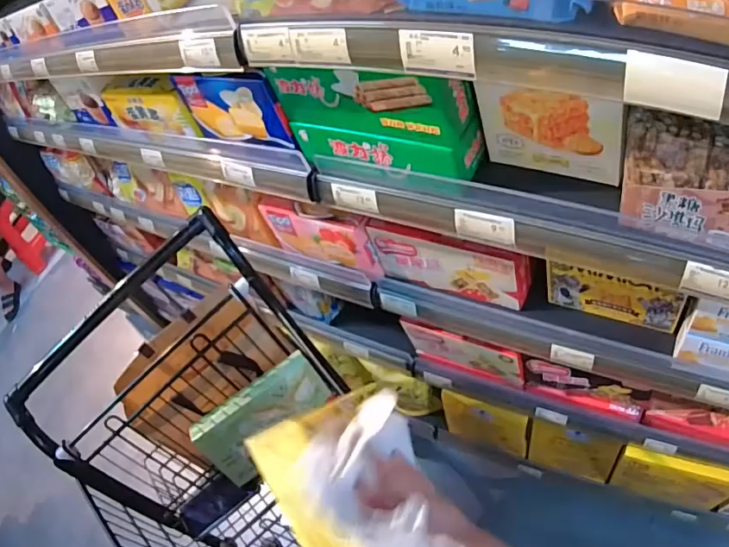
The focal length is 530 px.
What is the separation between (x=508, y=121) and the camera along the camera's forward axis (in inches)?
20.42

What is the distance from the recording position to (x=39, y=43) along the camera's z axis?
782 mm

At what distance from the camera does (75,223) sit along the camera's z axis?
1.794 metres

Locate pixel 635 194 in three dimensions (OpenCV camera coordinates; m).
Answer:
(0.256, -0.073, 0.453)

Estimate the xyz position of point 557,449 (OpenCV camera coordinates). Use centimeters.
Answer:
(46.6, 44.0, 119.5)

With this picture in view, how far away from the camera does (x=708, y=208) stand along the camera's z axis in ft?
1.345

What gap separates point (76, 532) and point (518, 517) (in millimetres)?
1858

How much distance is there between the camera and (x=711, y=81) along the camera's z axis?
28.7 cm

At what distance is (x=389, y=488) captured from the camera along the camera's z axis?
315 millimetres

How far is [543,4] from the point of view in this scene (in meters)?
0.327

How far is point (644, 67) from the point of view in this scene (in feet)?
1.009

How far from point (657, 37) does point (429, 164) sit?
299 mm

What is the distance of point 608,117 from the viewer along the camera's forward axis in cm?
45.1

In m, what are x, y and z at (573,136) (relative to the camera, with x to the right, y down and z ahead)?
(0.209, -0.137, 0.492)

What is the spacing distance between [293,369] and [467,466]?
820mm
